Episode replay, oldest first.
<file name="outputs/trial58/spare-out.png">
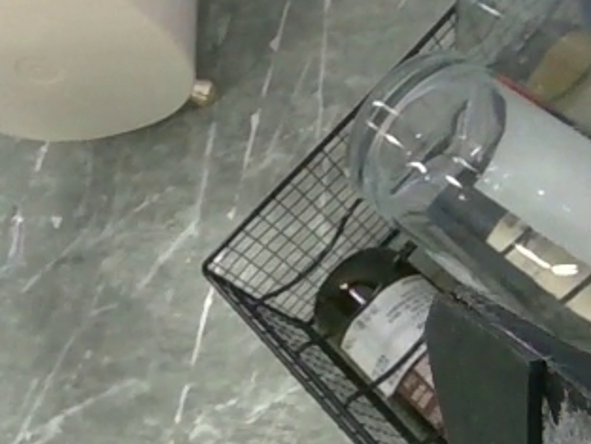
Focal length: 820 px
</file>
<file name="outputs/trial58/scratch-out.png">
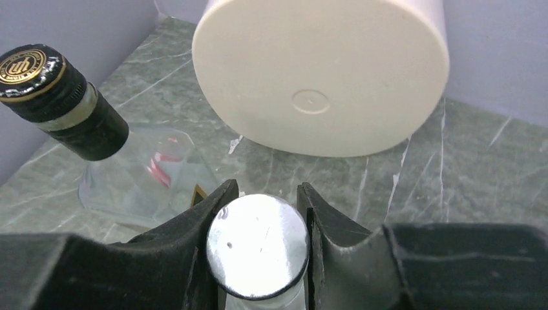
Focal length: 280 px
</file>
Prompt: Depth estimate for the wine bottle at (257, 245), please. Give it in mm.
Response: Approx. 87 mm

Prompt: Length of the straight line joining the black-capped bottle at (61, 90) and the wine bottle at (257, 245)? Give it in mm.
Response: Approx. 99 mm

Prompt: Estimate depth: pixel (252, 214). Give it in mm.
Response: Approx. 91 mm

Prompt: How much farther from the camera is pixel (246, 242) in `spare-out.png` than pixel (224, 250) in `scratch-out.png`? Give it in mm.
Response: 553 mm

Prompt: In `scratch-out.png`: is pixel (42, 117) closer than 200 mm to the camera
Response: Yep

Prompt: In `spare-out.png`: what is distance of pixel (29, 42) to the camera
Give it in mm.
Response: Approx. 576 mm

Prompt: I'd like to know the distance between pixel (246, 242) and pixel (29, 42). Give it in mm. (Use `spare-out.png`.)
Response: Approx. 222 mm

